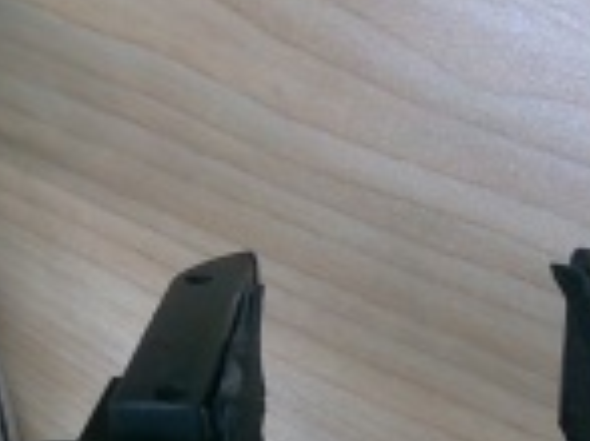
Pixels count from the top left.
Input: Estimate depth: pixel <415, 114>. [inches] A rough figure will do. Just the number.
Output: 7
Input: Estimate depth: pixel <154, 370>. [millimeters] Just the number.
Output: 79
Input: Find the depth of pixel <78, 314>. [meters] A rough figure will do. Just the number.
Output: 0.18
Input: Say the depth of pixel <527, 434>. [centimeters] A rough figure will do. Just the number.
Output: 16
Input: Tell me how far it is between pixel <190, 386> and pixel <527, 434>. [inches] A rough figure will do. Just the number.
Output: 4
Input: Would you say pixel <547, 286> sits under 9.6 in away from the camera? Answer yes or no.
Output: yes
